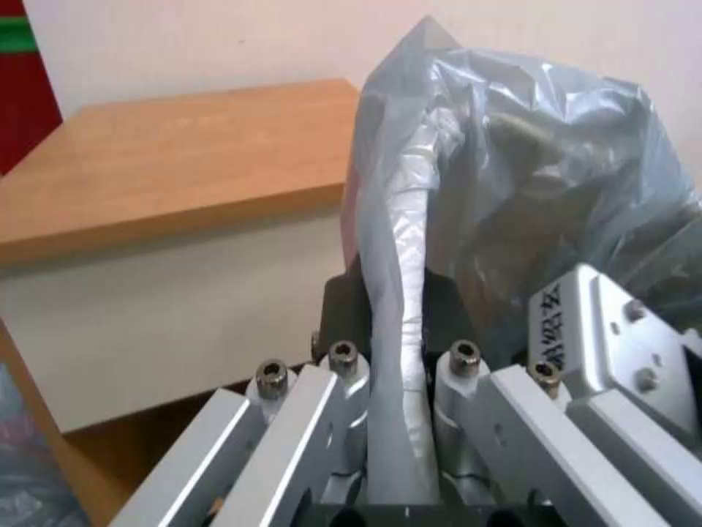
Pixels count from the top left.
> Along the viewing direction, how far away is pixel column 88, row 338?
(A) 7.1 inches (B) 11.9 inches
B
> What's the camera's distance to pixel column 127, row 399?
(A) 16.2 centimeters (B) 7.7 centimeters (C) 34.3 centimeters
C
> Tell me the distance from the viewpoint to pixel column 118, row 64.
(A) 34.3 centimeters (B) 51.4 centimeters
B
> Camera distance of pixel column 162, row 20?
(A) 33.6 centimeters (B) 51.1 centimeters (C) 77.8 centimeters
B
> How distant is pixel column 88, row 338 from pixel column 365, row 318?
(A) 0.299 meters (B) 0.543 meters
A
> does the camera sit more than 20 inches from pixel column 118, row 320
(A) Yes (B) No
B
